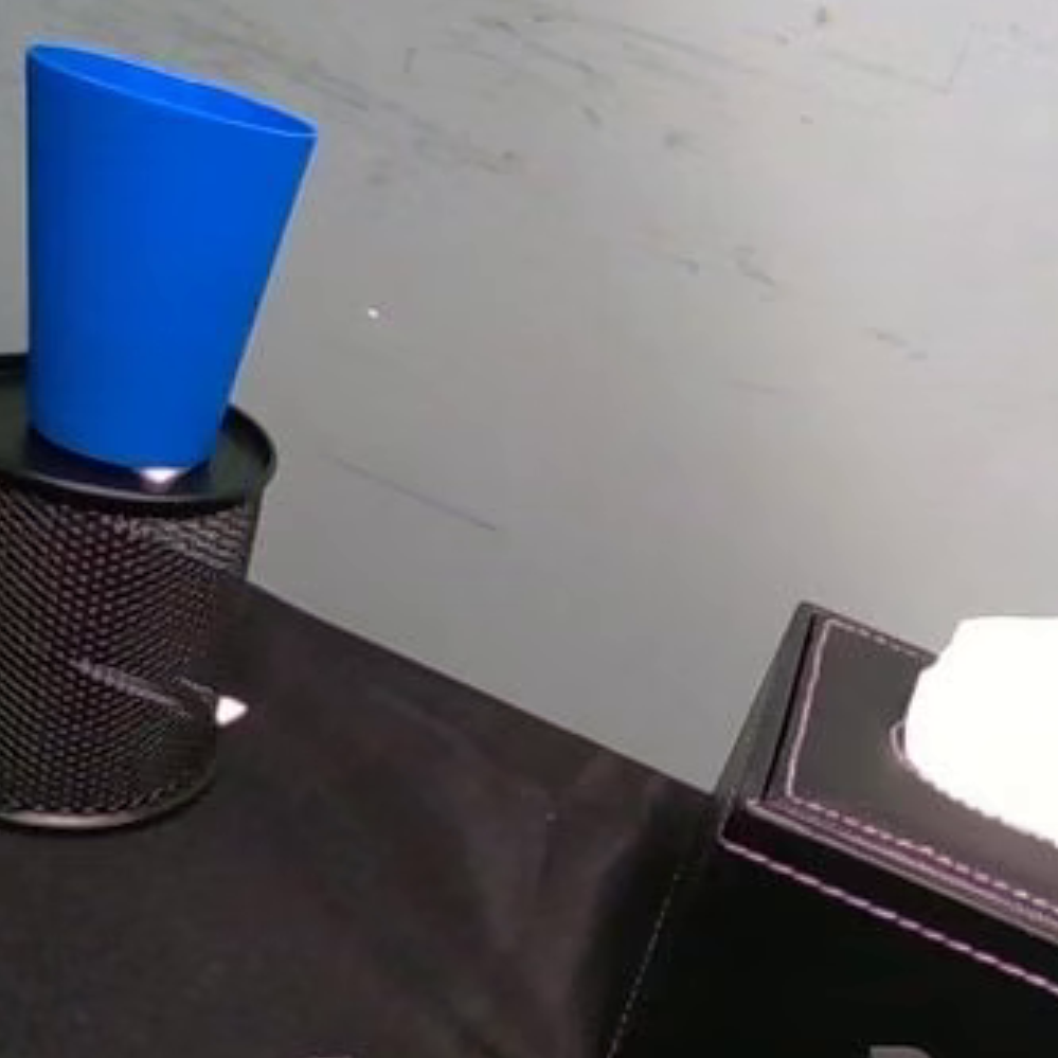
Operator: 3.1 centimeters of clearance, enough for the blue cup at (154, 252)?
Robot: No
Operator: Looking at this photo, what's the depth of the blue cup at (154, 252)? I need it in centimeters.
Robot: 26.2 centimeters
